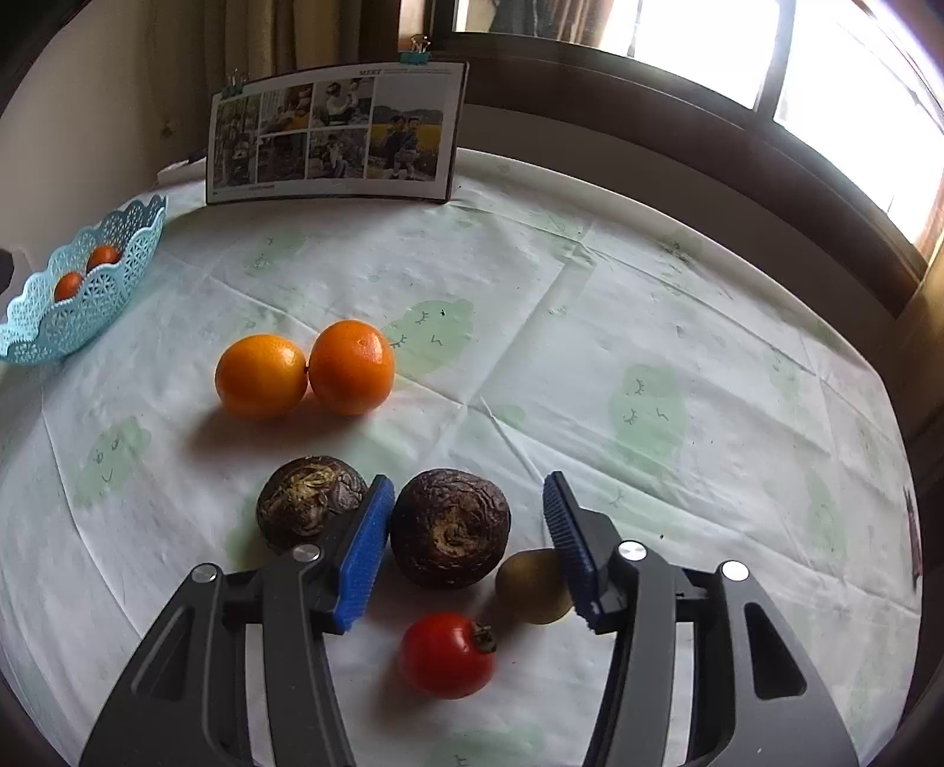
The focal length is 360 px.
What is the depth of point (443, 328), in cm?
19.0
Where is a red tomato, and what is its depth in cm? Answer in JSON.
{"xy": [447, 659], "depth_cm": 7.8}
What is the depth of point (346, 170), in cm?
28.5
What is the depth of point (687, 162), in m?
0.434
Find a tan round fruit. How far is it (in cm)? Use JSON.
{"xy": [532, 592], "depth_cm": 9.4}
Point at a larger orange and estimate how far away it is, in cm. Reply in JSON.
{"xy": [352, 358], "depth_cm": 13.5}
